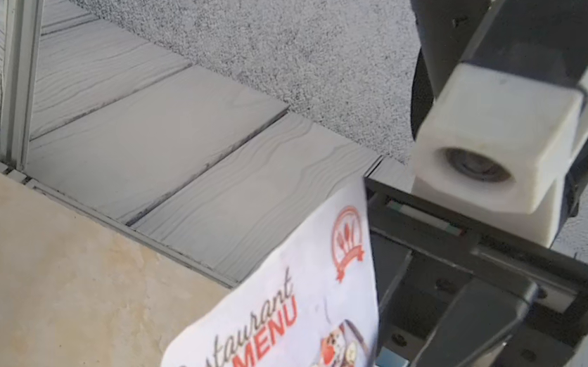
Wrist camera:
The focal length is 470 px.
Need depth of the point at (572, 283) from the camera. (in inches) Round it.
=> ~8 inches
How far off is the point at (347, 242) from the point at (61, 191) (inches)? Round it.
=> ~23 inches
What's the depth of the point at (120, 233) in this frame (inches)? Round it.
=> ~25 inches
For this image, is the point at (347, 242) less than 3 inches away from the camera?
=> no
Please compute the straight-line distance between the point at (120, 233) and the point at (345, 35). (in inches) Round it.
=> ~14 inches
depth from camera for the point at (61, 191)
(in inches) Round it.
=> ~25 inches
